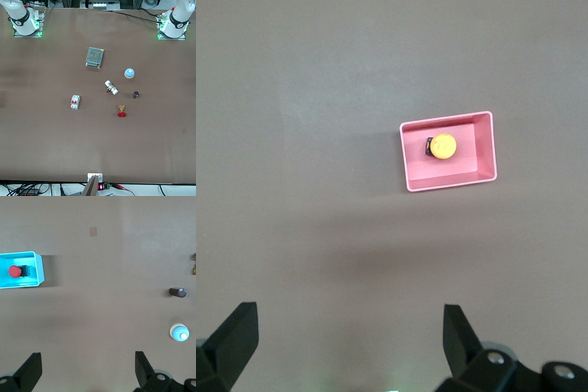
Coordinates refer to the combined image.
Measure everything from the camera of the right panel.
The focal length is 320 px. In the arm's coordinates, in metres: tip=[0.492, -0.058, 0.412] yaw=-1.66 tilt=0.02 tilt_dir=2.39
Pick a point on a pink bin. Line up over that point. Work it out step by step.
Pink bin: pixel (482, 155)
Spot straight below the gripper: (369, 199)
Offset right in the image ≈ 0.197 m
Offset up in the image ≈ 0.077 m
Image right, in the arm's axes = (cos(yaw), sin(yaw)) = (cos(-1.66), sin(-1.66)) = (-0.089, -0.996)
Image up, in the arm's axes = (-sin(yaw), cos(yaw)) = (0.996, -0.089)
Move = offset right * image right + offset up * image up = 0.197 * (-0.089, -0.996) + 0.077 * (0.996, -0.089) = (0.059, -0.203) m
New position = tip + move = (0.492, -0.058) + (0.059, -0.203) = (0.551, -0.261) m
Length of the move = sqrt(0.059^2 + (-0.203)^2) = 0.211 m
Lined up to begin with (within 0.02 m)? 0.211 >= 0.02, so no
